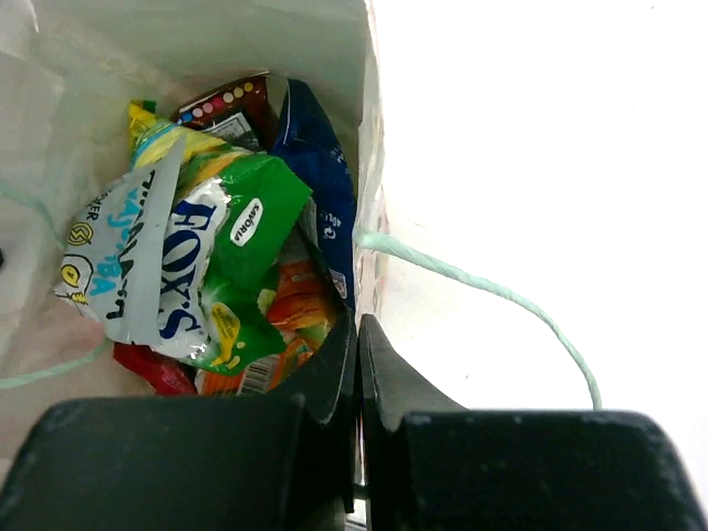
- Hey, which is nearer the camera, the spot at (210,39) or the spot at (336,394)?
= spot at (336,394)
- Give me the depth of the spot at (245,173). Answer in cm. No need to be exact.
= 17
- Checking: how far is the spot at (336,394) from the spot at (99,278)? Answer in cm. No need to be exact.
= 15
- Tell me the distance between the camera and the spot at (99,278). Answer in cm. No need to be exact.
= 19
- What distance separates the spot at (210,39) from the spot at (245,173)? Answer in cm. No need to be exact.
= 9
